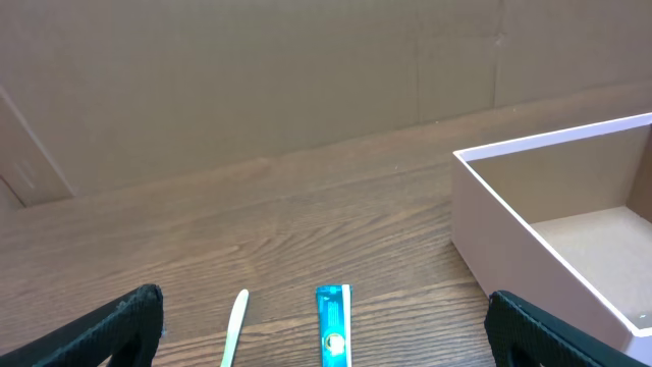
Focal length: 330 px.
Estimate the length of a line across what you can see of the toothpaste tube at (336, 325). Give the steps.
Actual span ~ 2.4 cm
Edge pixels: (320, 326), (350, 325)
Span in the image = sqrt((350 - 320)**2 + (326 - 325)**2) = 30 px
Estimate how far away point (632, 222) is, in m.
0.320
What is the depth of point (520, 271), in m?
0.214
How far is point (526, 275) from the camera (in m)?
0.207
